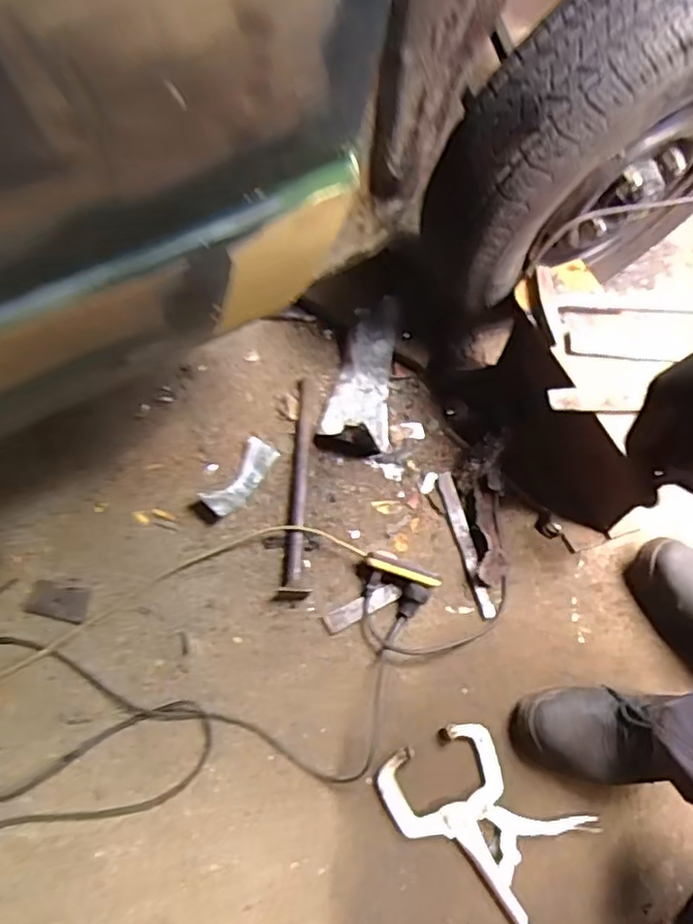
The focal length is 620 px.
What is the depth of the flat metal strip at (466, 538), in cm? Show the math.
Edges: (441, 473), (490, 620)
Actual size ~ 23.8 cm
Apparent size = sqrt((490 - 441)**2 + (620 - 473)**2) = 155 px
Depth = focal length * actual size / apparent size = 620 * 23.8 / 155 = 95.2 cm
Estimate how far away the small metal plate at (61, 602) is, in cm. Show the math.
Edges: (28, 594), (88, 609)
Actual size ~ 8.9 cm
Apparent size = sqrt((88 - 28)**2 + (609 - 594)**2) = 62 px
Depth = focal length * actual size / apparent size = 620 * 8.9 / 62 = 89.0 cm
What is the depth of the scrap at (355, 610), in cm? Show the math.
Edges: (325, 627), (399, 589)
Actual size ~ 12.1 cm
Apparent size = sqrt((399 - 325)**2 + (627 - 589)**2) = 83 px
Depth = focal length * actual size / apparent size = 620 * 12.1 / 83 = 90.4 cm
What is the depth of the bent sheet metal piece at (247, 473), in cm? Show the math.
Edges: (270, 444), (210, 512)
Actual size ~ 14.1 cm
Apparent size = sqrt((270 - 210)**2 + (512 - 444)**2) = 91 px
Depth = focal length * actual size / apparent size = 620 * 14.1 / 91 = 96.1 cm
